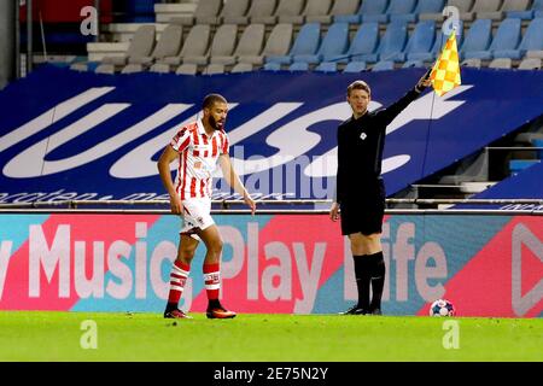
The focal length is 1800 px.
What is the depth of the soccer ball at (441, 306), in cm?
1461.7
